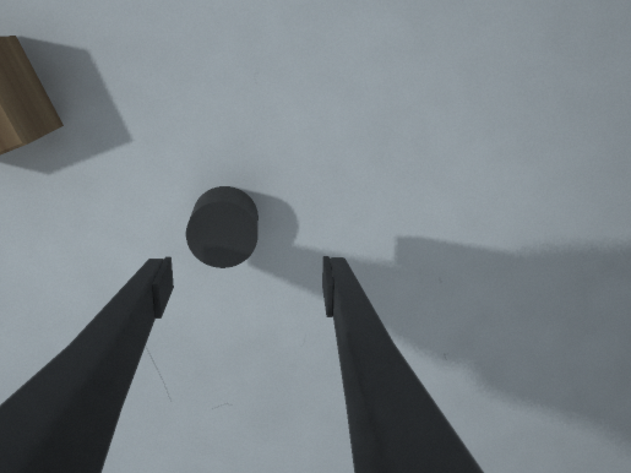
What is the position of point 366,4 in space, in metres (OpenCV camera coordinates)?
(0.015, -0.068, 0.154)

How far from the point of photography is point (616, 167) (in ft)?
0.594

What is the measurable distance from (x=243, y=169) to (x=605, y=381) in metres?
0.161

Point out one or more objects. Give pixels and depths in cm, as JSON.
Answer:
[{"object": "cap", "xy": [223, 227], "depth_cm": 15.9}]

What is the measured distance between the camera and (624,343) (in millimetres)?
208

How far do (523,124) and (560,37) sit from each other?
0.091 ft

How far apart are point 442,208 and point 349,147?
3.8 cm

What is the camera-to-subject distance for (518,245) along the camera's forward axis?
18.9cm

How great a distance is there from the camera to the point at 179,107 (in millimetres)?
160

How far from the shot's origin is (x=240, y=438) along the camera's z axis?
209 millimetres

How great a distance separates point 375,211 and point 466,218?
0.102 ft

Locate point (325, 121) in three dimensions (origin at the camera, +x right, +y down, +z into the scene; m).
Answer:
(0.003, -0.036, 0.166)

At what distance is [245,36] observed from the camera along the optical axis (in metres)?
0.155

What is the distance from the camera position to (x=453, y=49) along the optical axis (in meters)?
0.162

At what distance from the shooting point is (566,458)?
0.745 ft
